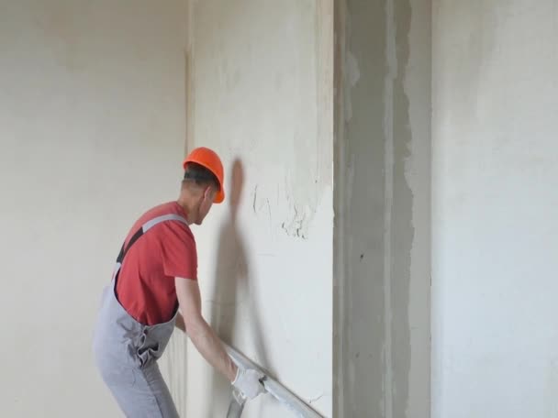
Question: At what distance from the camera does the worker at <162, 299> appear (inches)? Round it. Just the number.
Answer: 96

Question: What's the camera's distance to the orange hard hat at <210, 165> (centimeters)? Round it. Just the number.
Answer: 253

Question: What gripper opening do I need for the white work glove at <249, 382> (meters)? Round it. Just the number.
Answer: 0.10

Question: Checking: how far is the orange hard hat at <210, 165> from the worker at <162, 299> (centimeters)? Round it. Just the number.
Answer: 60

